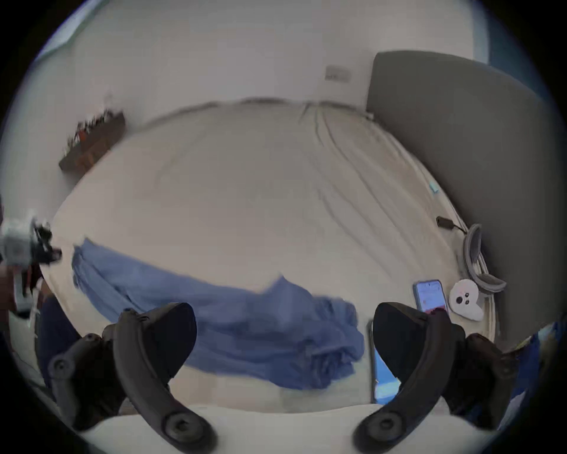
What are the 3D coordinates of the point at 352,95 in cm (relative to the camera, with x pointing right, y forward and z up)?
(51.2, 92.5, 97.6)

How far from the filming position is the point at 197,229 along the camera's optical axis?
31.5 cm

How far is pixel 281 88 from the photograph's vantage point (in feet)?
3.108

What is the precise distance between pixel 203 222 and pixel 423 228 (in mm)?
510

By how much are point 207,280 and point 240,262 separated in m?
0.065

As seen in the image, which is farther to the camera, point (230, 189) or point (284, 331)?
point (230, 189)

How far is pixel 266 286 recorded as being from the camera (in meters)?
0.249

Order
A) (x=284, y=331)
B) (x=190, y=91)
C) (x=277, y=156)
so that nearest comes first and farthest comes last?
(x=284, y=331), (x=277, y=156), (x=190, y=91)

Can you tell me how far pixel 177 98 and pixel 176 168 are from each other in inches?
44.03

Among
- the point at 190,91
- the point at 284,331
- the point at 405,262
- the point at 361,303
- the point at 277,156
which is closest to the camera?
the point at 284,331

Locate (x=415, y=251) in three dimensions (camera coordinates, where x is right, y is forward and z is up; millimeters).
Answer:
(281, 283, -50)

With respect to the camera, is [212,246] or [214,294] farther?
[212,246]

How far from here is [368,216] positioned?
1.107 feet

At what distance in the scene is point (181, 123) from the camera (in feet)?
2.660

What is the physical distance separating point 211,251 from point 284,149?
0.397m

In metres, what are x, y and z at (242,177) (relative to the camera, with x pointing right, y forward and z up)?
(-0.106, 0.416, 0.131)

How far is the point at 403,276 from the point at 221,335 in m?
0.322

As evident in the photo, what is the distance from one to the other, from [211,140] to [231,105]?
63.7 cm

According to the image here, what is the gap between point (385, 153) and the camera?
0.540 m

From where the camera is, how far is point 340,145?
1.779 ft

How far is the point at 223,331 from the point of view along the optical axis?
0.652ft

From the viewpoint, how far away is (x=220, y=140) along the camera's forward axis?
568 millimetres

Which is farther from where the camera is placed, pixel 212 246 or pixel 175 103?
pixel 175 103
